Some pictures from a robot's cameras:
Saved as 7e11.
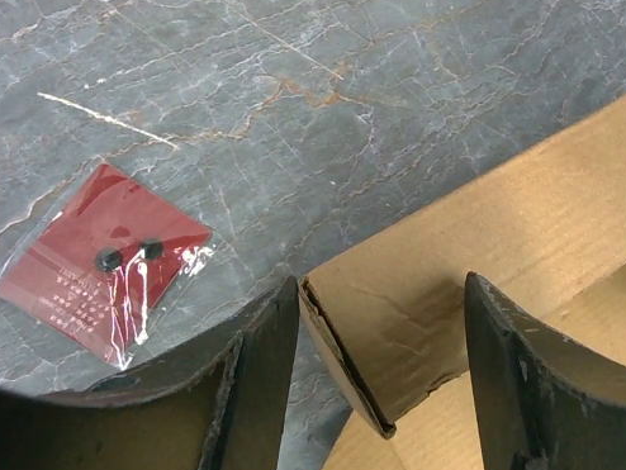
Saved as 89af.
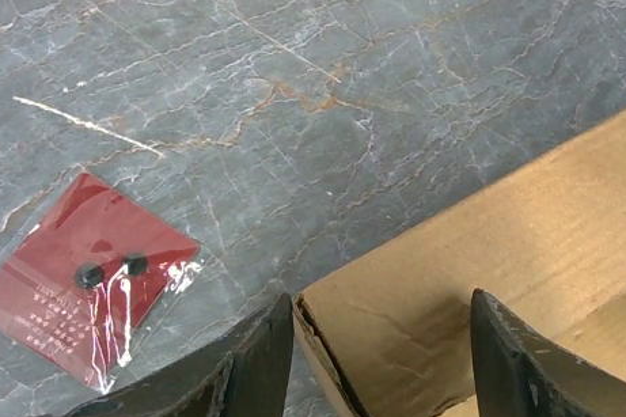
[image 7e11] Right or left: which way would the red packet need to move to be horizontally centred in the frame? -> right
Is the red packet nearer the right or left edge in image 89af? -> left
